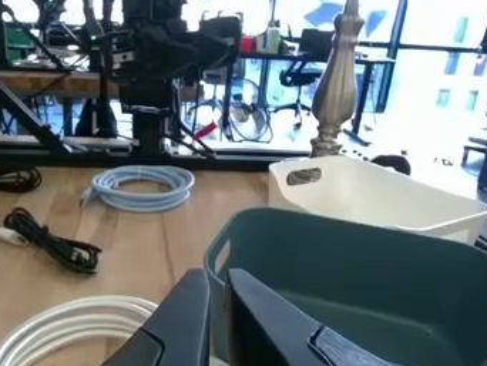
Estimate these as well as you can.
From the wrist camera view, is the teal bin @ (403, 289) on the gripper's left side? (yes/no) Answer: No
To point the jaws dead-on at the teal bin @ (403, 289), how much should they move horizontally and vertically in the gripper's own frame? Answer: 6.8 in right, 5.5 in down
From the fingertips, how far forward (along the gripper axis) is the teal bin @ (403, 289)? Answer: 9.6 in
